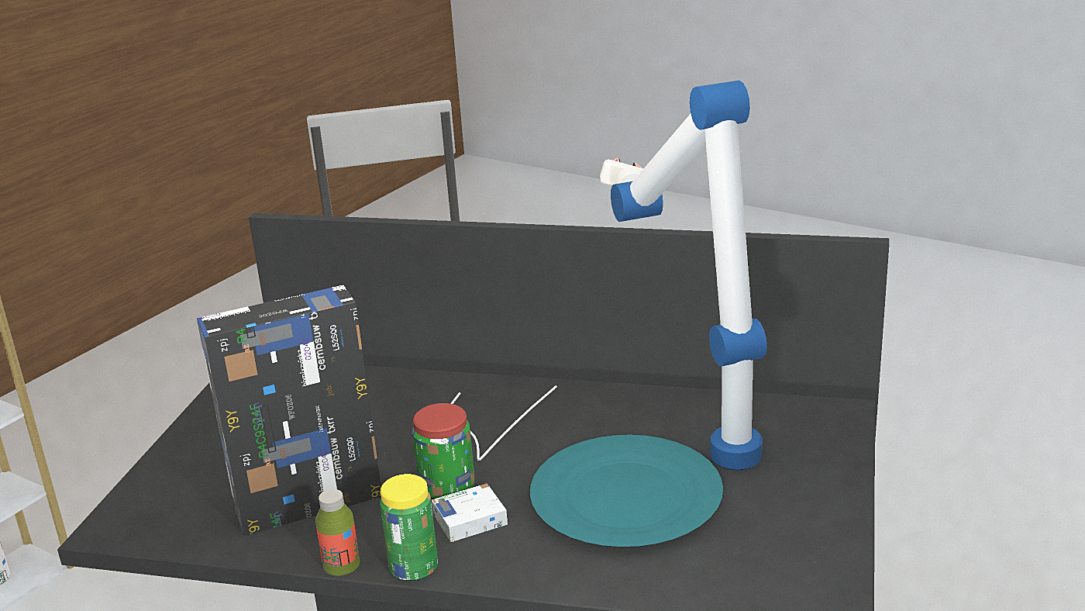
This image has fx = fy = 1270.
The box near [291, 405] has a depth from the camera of 1.66 m.
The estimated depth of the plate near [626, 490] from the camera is 1.74 m.
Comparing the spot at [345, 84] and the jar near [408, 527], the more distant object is the spot at [345, 84].
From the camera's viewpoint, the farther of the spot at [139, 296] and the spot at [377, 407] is the spot at [139, 296].
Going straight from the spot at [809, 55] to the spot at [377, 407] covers 3.14 m.
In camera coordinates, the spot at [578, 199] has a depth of 5.24 m.
